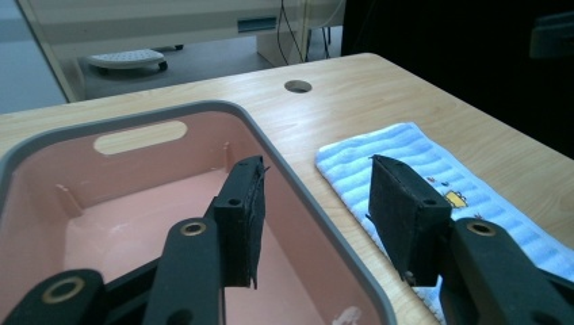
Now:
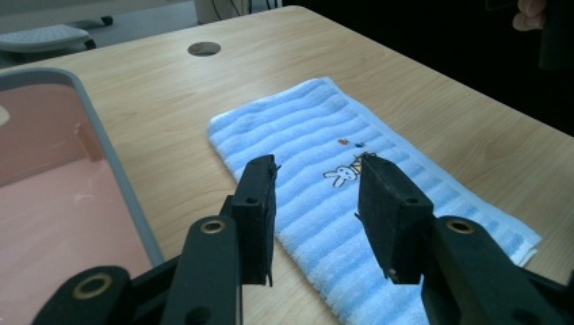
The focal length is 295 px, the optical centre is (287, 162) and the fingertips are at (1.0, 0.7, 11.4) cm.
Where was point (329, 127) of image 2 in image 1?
[417, 166]
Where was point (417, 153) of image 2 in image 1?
[497, 196]
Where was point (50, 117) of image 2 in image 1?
[210, 135]
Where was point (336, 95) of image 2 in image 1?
[421, 139]
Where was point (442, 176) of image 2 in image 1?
[521, 219]
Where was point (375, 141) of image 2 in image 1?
[458, 182]
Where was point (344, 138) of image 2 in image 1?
[431, 177]
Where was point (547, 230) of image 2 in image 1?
out of view
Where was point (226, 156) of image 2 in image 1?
[334, 180]
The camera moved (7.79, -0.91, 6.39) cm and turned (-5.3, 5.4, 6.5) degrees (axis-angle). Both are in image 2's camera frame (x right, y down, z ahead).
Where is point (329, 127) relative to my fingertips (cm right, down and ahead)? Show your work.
Same point in image 1: (417, 166)
Lens distortion: small
With the camera's turn undone = (417, 166) rotated by (5.3, -5.4, -6.5) degrees = (384, 126)
Shift in x = 384 - 329 = 55 px
Pixels from centre = 384 - 287 = 97 px
Depth = (focal length * move right - pixels from centre * move ahead) / shift = (295 * 7.79 - 97 * 6.39) / 55 = (2298.05 - 619.83) / 55 = 1678.22 / 55 = 30.5 cm
Right of the camera = (x - centre x) * depth / focal length = (329 - 287) * 30.5 / 295 = 4.3 cm
Down from the camera = (y - centre y) * depth / focal length = (127 - 162) * 30.5 / 295 = -3.6 cm
From the fingertips = (right, down, depth) - fingertips = (4.3, -3.6, 30.5) - (1.0, 0.7, 11.4) = (3.3, -4.3, 19.1) cm
Between the fingers? no
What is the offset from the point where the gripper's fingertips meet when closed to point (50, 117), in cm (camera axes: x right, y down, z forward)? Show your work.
Same point in image 1: (210, 135)
Lens distortion: small
With the camera's turn undone = (210, 135) rotated by (5.3, -5.4, -6.5) degrees = (174, 117)
Shift in x = 174 - 50 = 124 px
Pixels from centre = 174 - 287 = -113 px
Depth = (focal length * move right - pixels from centre * move ahead) / shift = (295 * 7.79 - (-113) * 6.39) / 124 = (2298.05 - (-722.07)) / 124 = 3020.12 / 124 = 24.4 cm
Right of the camera ~ -19.8 cm
Down from the camera ~ -3.8 cm
From the fingertips = (right, down, depth) - fingertips = (-19.8, -3.8, 24.4) - (1.0, 0.7, 11.4) = (-20.8, -4.5, 13.0) cm
Between the fingers? no
